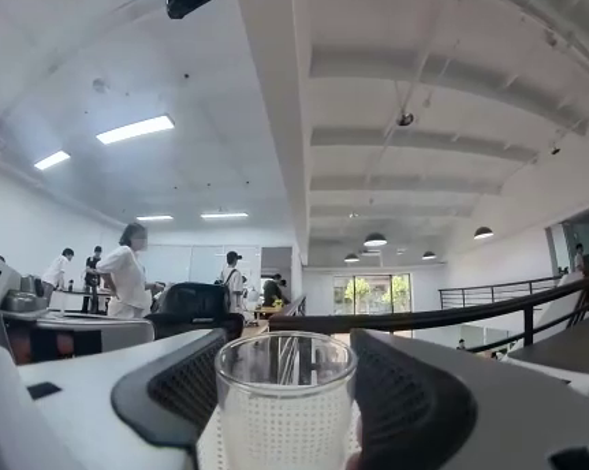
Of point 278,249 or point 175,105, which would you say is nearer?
point 175,105

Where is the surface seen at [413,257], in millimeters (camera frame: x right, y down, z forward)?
(3713, 709, 6009)

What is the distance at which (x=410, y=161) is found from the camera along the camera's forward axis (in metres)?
3.954

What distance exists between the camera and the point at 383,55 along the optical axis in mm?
1866

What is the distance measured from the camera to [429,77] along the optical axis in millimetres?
1952

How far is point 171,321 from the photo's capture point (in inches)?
30.82

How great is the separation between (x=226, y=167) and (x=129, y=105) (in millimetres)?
2223

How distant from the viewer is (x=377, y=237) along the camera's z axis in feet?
14.196

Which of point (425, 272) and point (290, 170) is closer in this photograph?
point (290, 170)

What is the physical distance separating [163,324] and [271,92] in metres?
1.260

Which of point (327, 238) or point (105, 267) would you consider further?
point (327, 238)

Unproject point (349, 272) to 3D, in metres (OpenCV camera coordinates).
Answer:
(1.672, 1.150, 6.211)

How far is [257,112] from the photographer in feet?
9.300

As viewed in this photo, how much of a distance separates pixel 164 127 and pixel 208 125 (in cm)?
123.8

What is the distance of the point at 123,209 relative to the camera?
5379mm

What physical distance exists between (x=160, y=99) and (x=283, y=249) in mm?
4389

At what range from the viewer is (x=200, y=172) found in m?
4.427
